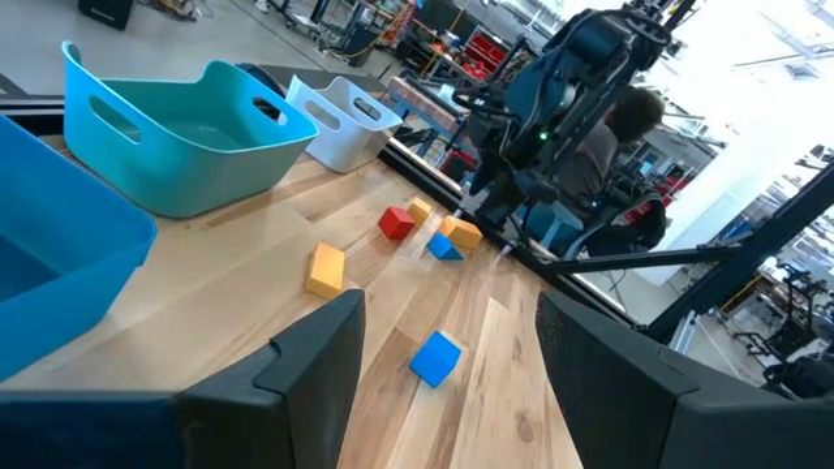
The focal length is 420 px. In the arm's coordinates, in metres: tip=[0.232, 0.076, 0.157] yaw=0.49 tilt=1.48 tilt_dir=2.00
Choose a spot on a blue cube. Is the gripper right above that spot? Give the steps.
Blue cube: at (433, 362)
Going straight down, the gripper lands: below the image
Gap right in the image ≈ 0.100 m
Gap up in the image ≈ 0.185 m
Image right, in the arm's axes = (cos(yaw), sin(yaw)) = (cos(0.49), sin(0.49)) = (0.882, 0.471)
Image up, in the arm's axes = (-sin(yaw), cos(yaw)) = (-0.471, 0.882)
Move = gap right * image right + gap up * image up = 0.100 * (0.882, 0.471) + 0.185 * (-0.471, 0.882) = (0.001, 0.210) m
Goal = tip + move = (0.232, 0.076) + (0.001, 0.210) = (0.233, 0.286) m
Length of the move = sqrt(0.001^2 + 0.210^2) = 0.210 m
Lined up (within 0.02 m)? 0.210 >= 0.02, so no
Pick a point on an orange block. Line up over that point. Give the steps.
Orange block: at (326, 274)
Going straight down, the gripper lands: below the image
Gap right in the image ≈ -0.011 m
Gap up in the image ≈ 0.235 m
Image right, in the arm's axes = (cos(yaw), sin(yaw)) = (cos(0.49), sin(0.49)) = (0.882, 0.471)
Image up, in the arm's axes = (-sin(yaw), cos(yaw)) = (-0.471, 0.882)
Move = gap right * image right + gap up * image up = -0.011 * (0.882, 0.471) + 0.235 * (-0.471, 0.882) = (-0.120, 0.202) m
Goal = tip + move = (0.232, 0.076) + (-0.120, 0.202) = (0.112, 0.278) m
Length of the move = sqrt((-0.120)^2 + 0.202^2) = 0.235 m
Lined up before the move (within 0.02 m)? 0.235 >= 0.02, so no
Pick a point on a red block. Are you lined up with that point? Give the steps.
Red block: at (395, 223)
Going straight down, the gripper lands: below the image
Gap right in the image ≈ 0.044 m
Gap up in the image ≈ 0.396 m
Image right, in the arm's axes = (cos(yaw), sin(yaw)) = (cos(0.49), sin(0.49)) = (0.882, 0.471)
Image up, in the arm's axes = (-sin(yaw), cos(yaw)) = (-0.471, 0.882)
Move = gap right * image right + gap up * image up = 0.044 * (0.882, 0.471) + 0.396 * (-0.471, 0.882) = (-0.148, 0.370) m
Goal = tip + move = (0.232, 0.076) + (-0.148, 0.370) = (0.084, 0.446) m
Length of the move = sqrt((-0.148)^2 + 0.370^2) = 0.399 m
Lined up (within 0.02 m)? 0.399 >= 0.02, so no
